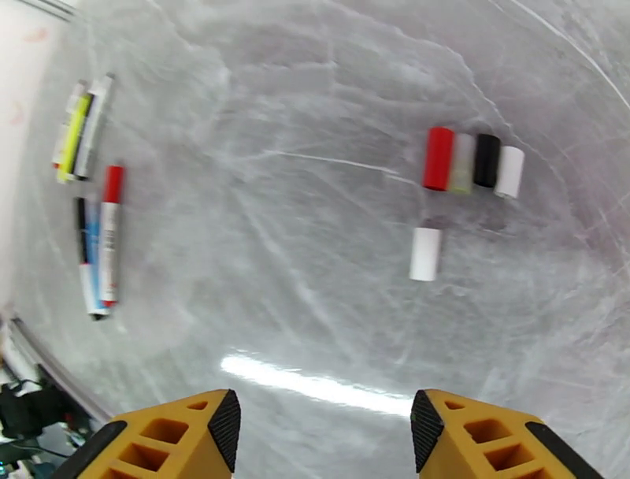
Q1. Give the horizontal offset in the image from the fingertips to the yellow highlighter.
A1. The left/right displacement of the yellow highlighter relative to the tool tip is 0.32m to the left.

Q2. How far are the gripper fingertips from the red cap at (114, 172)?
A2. The separation between the fingertips and the red cap at (114, 172) measures 0.31m.

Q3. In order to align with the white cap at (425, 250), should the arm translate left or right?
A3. To reach the white cap at (425, 250), the hand has to go right.

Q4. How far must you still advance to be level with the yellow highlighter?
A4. In the gripper's forward direction, the gap from the tips to the yellow highlighter measures 0.30m.

